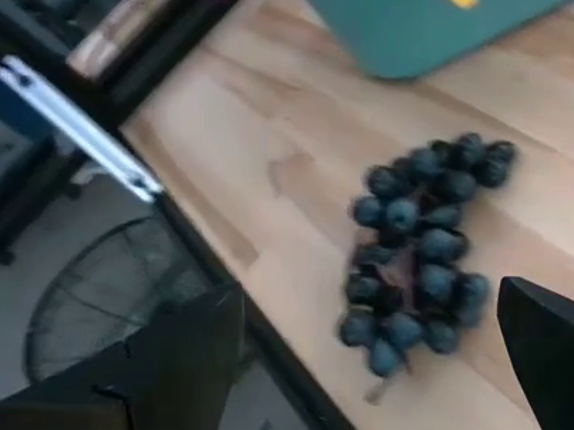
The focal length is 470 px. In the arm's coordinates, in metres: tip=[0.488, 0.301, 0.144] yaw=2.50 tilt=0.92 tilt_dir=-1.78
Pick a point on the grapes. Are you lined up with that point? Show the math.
Grapes: pixel (423, 259)
Spot straight below the gripper: (501, 380)
Gap right in the picture ~ -0.023 m
Gap up in the picture ~ 0.054 m
Picture right, in the arm's axes = (cos(yaw), sin(yaw)) = (cos(2.50), sin(2.50)) = (-0.801, 0.598)
Picture up, in the arm's axes = (-sin(yaw), cos(yaw)) = (-0.598, -0.801)
Move = gap right * picture right + gap up * picture up = -0.023 * (-0.801, 0.598) + 0.054 * (-0.598, -0.801) = (-0.014, -0.057) m
Goal = tip + move = (0.488, 0.301) + (-0.014, -0.057) = (0.474, 0.244) m
Length of the move = sqrt((-0.014)**2 + (-0.057)**2) = 0.059 m
Lined up (within 0.02 m)? 0.059 >= 0.02, so no
